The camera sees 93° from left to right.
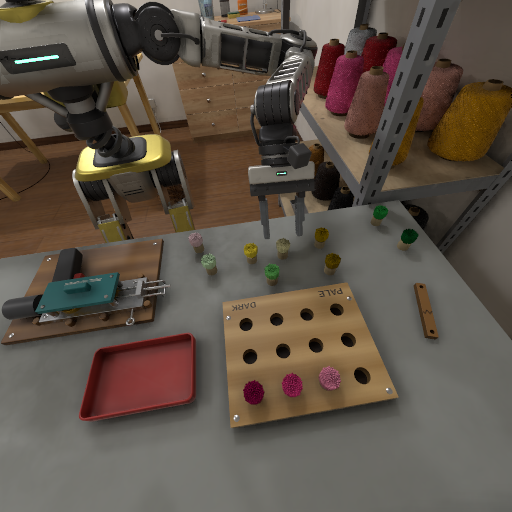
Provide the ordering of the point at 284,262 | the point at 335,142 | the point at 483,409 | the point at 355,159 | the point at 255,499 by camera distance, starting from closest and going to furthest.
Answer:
the point at 255,499 < the point at 483,409 < the point at 284,262 < the point at 355,159 < the point at 335,142

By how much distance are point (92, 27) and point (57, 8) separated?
6.4cm

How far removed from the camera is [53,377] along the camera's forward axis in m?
0.39

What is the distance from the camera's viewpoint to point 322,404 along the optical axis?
327mm

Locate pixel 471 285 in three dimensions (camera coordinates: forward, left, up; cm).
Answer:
(77.3, -69.2, -9.5)

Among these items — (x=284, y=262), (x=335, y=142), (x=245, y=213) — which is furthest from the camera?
(x=245, y=213)

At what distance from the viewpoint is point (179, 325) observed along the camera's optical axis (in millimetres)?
434

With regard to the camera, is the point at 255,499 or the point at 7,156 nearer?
the point at 255,499

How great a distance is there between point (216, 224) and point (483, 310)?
60.89 inches

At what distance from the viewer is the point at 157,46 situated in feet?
1.55

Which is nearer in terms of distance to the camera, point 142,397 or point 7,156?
point 142,397

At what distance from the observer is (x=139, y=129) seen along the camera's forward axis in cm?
274.0

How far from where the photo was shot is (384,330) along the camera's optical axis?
0.41 meters

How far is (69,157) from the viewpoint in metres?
2.52

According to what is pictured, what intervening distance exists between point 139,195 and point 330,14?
5.188ft

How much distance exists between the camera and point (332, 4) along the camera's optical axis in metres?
1.37

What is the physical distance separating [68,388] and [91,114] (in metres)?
0.57

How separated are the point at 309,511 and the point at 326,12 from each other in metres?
2.15

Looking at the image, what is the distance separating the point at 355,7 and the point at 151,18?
1237 mm

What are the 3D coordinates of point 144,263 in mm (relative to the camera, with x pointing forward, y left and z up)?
(512, 237, -16)

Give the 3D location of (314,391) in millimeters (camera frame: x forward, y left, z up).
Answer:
(337, -82, -190)

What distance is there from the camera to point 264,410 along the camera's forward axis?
0.33 metres

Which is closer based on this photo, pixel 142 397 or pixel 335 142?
pixel 142 397
